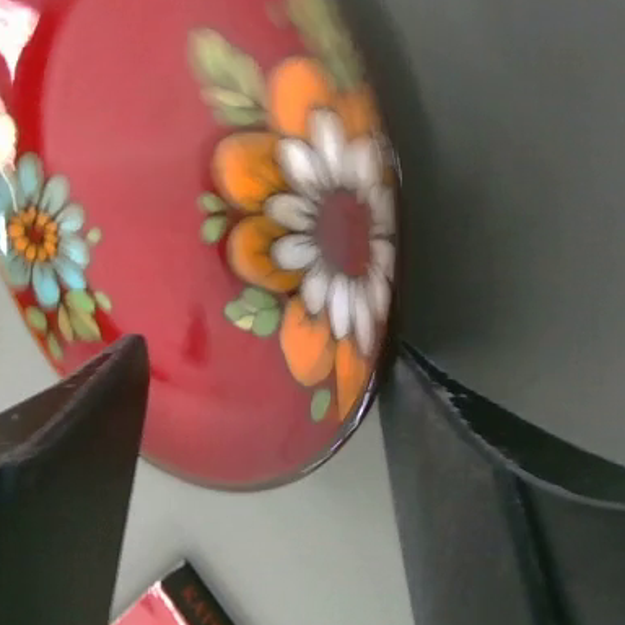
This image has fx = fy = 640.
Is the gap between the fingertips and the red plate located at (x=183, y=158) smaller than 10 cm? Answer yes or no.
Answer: Yes.
